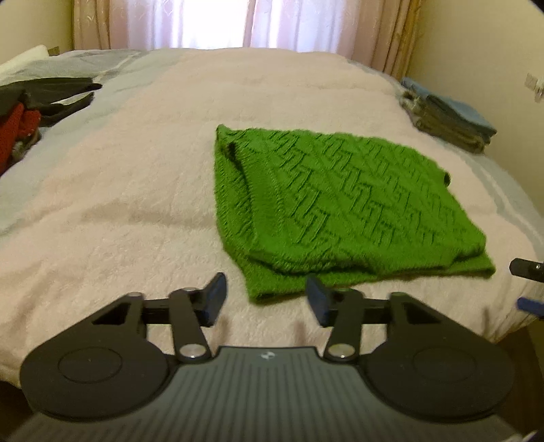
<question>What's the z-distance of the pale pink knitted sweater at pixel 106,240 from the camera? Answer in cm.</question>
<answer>I can't answer that: there isn't a pale pink knitted sweater in the photo.</answer>
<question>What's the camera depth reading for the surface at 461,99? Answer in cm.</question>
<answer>~123.3cm.</answer>
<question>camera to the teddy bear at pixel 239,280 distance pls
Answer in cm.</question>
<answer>I can't answer that: there isn't a teddy bear in the photo.</answer>
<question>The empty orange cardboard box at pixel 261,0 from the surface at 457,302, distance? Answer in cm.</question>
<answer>I can't tell, because I don't see any empty orange cardboard box.</answer>
